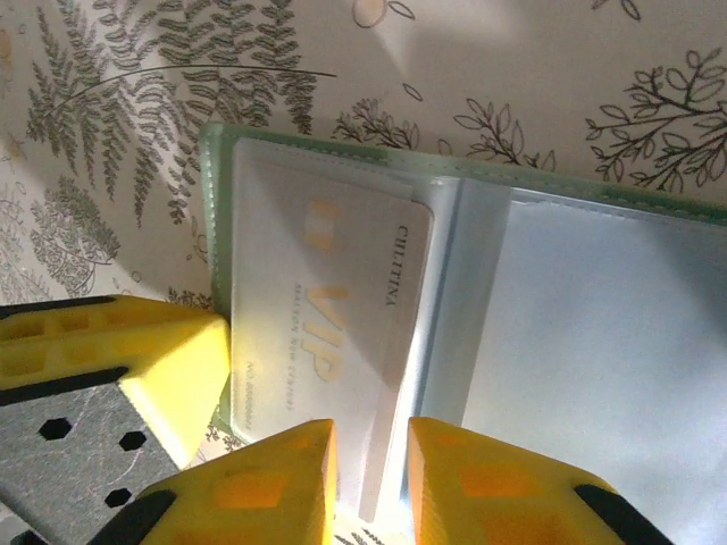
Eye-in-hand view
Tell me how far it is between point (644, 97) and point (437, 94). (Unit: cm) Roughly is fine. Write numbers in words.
Four centimetres
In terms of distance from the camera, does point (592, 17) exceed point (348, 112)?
No
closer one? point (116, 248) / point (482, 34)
Point (482, 34)
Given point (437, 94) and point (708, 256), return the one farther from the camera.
Point (437, 94)
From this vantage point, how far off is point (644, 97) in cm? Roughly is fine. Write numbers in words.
Eight centimetres
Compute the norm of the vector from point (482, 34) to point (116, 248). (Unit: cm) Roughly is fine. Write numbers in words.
Fifteen centimetres
